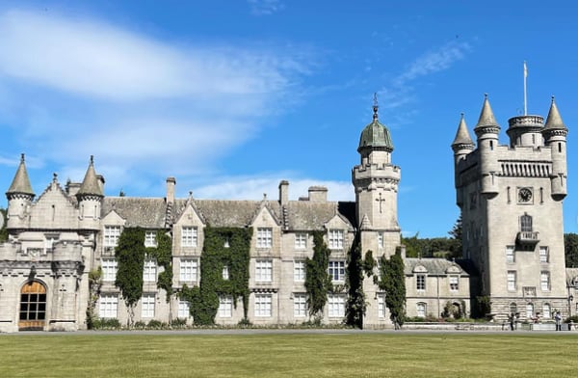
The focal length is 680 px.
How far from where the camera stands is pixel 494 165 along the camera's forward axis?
64.2m

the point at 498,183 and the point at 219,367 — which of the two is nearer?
the point at 219,367

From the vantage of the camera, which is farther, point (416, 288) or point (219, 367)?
point (416, 288)

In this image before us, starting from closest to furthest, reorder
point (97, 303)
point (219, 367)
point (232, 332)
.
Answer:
point (219, 367), point (232, 332), point (97, 303)

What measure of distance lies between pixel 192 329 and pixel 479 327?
21.5 metres

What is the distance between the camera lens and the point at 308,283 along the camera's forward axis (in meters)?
54.0

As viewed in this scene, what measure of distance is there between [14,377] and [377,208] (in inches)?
1552

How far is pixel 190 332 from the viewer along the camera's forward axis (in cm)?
4391

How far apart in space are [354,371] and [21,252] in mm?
34202

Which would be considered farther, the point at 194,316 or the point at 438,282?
the point at 438,282

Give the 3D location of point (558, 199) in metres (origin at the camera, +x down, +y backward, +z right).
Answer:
(0.96, -64.75, 25.51)

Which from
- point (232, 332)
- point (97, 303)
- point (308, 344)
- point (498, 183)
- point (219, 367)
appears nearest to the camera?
point (219, 367)

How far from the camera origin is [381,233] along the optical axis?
54688 millimetres

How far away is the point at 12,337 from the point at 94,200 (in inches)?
660

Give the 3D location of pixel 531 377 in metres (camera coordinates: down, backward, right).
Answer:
(5.14, -18.64, 6.61)

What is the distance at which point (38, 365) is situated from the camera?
21.1 metres

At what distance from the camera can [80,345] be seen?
29.4m

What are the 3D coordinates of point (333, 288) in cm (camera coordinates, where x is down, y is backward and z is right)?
(791, -5419, 355)

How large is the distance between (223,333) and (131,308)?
498 inches

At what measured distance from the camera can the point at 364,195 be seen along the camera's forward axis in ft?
182

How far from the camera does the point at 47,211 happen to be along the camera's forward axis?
172 ft

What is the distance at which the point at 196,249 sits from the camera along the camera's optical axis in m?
53.6

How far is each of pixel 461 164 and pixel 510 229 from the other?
33.9 feet
